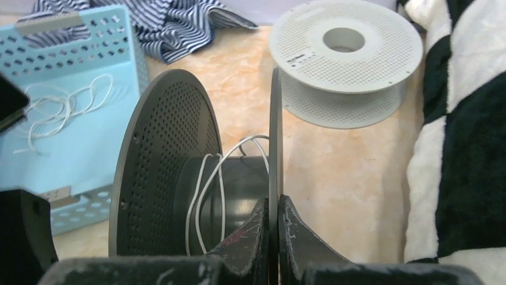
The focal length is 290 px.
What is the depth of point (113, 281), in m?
0.03
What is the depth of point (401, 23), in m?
0.39
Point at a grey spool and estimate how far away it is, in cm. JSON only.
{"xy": [172, 130], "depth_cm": 17.0}
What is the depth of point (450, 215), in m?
0.21
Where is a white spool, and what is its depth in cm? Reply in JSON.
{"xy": [345, 46], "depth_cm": 39.6}
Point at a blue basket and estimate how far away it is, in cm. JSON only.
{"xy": [67, 174], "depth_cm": 34.7}
